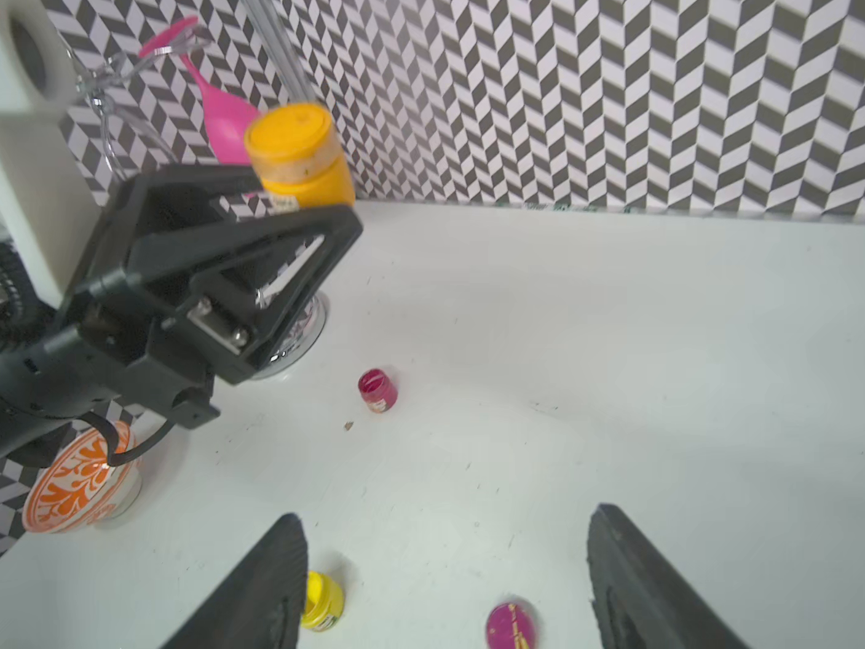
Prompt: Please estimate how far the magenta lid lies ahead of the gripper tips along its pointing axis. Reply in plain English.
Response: 0.093 meters in the pointing direction.

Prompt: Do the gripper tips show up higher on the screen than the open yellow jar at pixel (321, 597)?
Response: Yes.

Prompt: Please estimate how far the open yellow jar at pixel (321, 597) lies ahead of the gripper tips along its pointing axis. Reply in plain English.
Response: 0.116 meters in the pointing direction.

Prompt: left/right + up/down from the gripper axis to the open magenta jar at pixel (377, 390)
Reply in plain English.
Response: Go 0.051 meters left and 0.176 meters down.

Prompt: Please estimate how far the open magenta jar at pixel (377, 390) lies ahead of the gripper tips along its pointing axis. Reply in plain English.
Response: 0.269 meters in the pointing direction.

